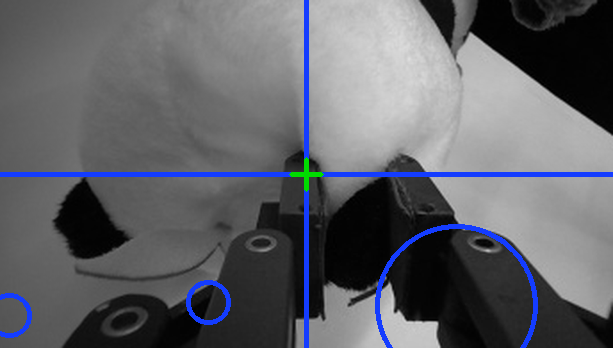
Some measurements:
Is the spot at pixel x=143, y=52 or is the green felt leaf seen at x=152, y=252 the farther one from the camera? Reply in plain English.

The farther one is the green felt leaf seen at x=152, y=252.

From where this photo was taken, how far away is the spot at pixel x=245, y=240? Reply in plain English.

The depth is 73 millimeters.

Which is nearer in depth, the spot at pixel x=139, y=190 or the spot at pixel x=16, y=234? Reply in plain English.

It looks like the spot at pixel x=139, y=190 is nearer.

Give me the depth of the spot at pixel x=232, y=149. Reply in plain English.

The depth is 108 millimeters.

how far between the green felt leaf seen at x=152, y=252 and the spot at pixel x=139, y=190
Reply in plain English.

Roughly 22 millimeters in a straight line.

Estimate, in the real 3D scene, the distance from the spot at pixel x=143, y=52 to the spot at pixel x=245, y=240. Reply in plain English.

I'd say 57 millimeters.

